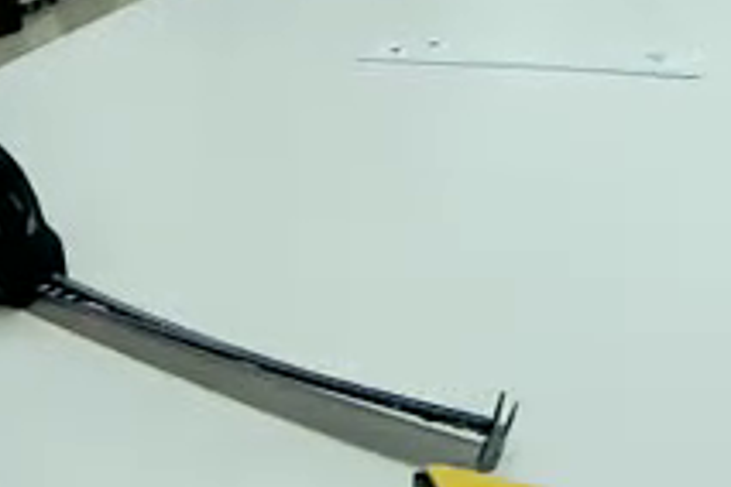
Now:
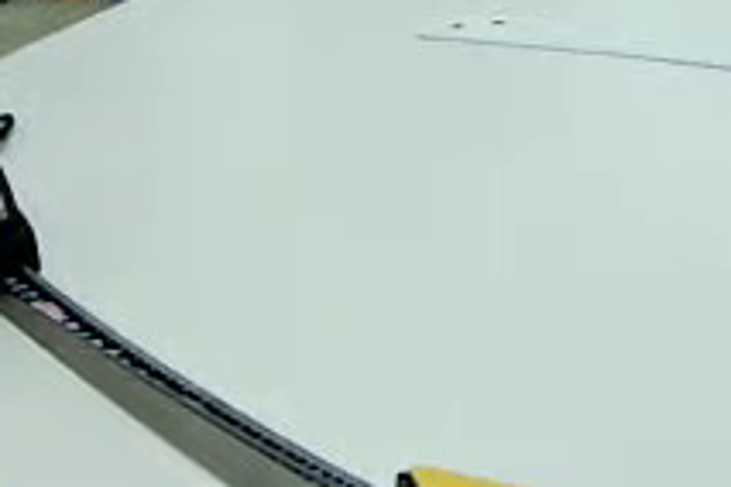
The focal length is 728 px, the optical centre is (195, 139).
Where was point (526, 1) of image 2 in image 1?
[454, 25]
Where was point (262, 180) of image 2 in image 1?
[255, 187]
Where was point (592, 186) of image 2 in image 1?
[545, 174]
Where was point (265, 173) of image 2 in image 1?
[255, 181]
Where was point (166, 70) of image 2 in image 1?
[128, 97]
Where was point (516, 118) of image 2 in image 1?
[468, 124]
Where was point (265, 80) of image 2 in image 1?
[229, 103]
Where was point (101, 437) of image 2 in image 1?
[178, 408]
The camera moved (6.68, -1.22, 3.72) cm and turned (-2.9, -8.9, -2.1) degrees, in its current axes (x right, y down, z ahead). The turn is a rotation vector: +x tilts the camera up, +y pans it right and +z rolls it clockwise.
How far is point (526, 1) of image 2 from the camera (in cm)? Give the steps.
Match in image 1: (454, 25)
Lens distortion: too large to triangulate
Estimated depth ≈ 56.6 cm
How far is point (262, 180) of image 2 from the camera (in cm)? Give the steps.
Match in image 1: (255, 187)
Lens distortion: small
With the camera's turn undone = (255, 187) rotated by (2.9, 8.9, 2.1) degrees = (370, 155)
Disparity in x = 370 - 262 = 108 px
Pixels from centre = 370 - 195 = 175 px
Depth = (focal length * move right - pixels from centre * move ahead) / disparity = (728 * 6.68 - 175 * 3.72) / 108 = (4863.04 - 651) / 108 = 4212.04 / 108 = 39.0 cm
